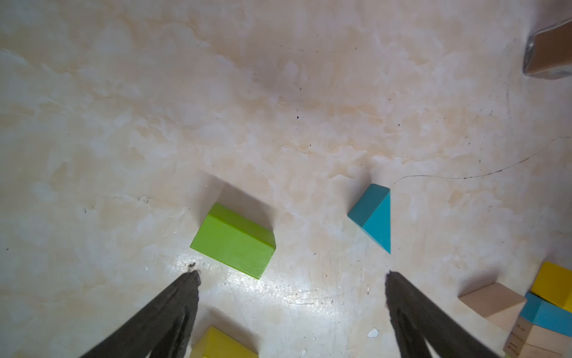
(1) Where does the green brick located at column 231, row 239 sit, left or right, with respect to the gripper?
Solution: Left.
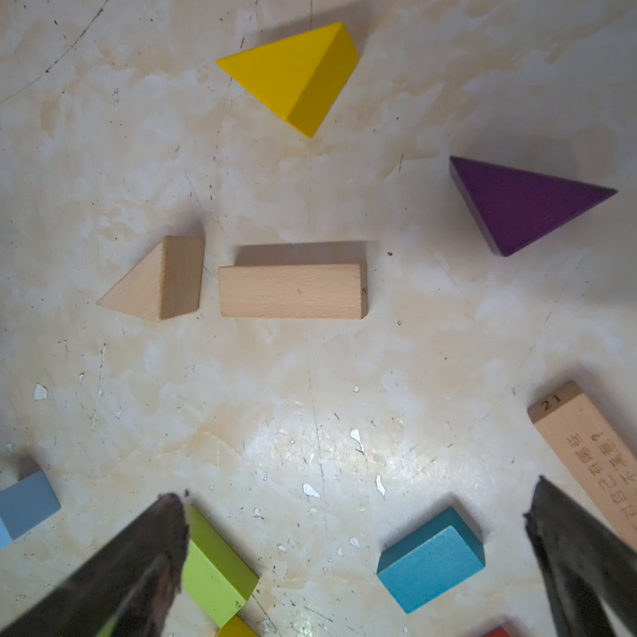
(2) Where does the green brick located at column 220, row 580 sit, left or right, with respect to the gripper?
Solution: Left.
